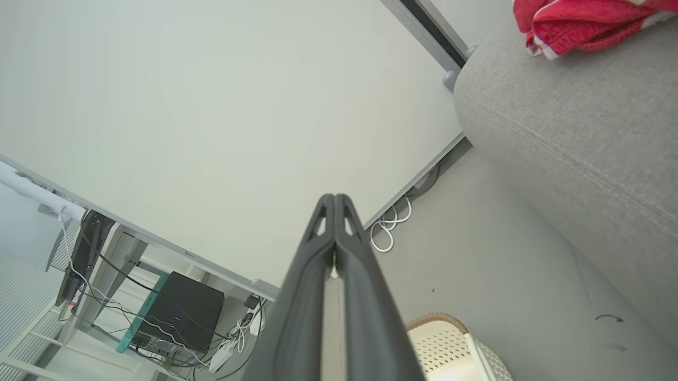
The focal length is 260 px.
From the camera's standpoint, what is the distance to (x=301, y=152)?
0.753m

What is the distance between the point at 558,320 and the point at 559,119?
38.0 cm

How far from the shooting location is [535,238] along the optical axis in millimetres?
514

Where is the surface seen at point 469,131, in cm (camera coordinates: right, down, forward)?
(20.6, -9.0, 40.2)

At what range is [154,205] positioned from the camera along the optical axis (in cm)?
80.4

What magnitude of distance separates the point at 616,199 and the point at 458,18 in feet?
2.002

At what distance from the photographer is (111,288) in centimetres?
117.1

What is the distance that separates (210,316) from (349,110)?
208.1 centimetres

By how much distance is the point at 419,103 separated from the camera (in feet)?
2.309

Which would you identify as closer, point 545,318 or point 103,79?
point 545,318

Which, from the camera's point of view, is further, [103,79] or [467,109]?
[103,79]

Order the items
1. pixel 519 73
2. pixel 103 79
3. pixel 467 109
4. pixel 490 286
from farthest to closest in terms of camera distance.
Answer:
1. pixel 103 79
2. pixel 490 286
3. pixel 467 109
4. pixel 519 73

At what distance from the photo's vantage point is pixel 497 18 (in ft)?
2.008

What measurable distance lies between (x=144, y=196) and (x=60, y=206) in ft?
1.653

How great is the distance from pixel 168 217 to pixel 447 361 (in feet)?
2.855

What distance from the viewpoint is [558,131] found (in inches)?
8.76

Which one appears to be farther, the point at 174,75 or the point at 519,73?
the point at 174,75

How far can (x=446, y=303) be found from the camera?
59.1 cm

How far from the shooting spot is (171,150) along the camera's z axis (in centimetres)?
72.0

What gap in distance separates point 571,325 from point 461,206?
359 millimetres

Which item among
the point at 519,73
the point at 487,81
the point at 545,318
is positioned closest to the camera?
the point at 519,73

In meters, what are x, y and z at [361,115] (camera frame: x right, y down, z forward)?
(0.064, -0.203, 0.709)

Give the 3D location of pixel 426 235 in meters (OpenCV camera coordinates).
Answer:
(0.259, 0.137, 0.755)
